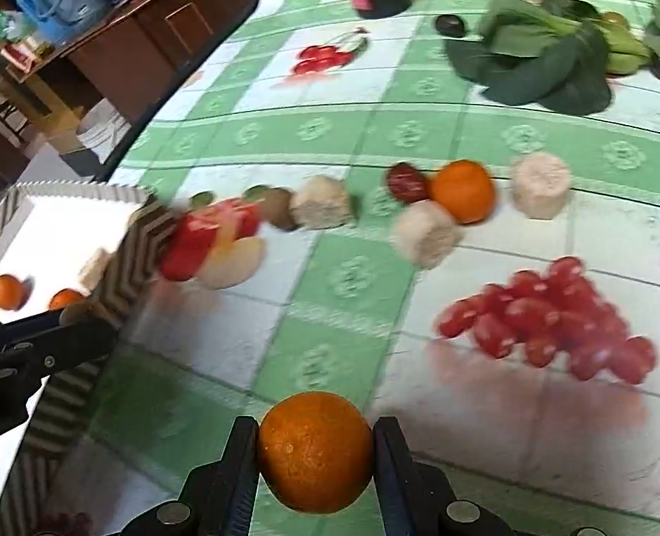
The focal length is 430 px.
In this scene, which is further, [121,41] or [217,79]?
[121,41]

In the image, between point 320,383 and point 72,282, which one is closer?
point 320,383

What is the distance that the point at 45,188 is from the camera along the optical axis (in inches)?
12.68

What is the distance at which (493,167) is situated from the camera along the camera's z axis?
0.215 meters

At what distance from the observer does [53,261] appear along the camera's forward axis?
0.308 m

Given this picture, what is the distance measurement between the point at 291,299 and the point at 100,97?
81.90 inches

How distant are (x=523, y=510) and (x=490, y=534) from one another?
0.278 feet

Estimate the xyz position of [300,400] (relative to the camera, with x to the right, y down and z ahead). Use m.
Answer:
(-0.008, 0.035, 0.111)

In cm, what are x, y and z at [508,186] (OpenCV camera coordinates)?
(9.0, -4.3, 20.5)

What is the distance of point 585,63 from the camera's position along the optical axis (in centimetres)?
21.5

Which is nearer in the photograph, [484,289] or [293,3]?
[484,289]

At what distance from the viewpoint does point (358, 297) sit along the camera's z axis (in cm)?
20.2

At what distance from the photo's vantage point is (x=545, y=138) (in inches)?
8.43

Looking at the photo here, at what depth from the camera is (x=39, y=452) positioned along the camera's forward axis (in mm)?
192

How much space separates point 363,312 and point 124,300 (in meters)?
0.151

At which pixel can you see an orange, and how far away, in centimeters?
[315, 451], 10.0 centimeters

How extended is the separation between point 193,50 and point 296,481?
1.486 m

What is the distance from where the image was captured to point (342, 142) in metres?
0.268

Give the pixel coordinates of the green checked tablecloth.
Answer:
(520, 519)
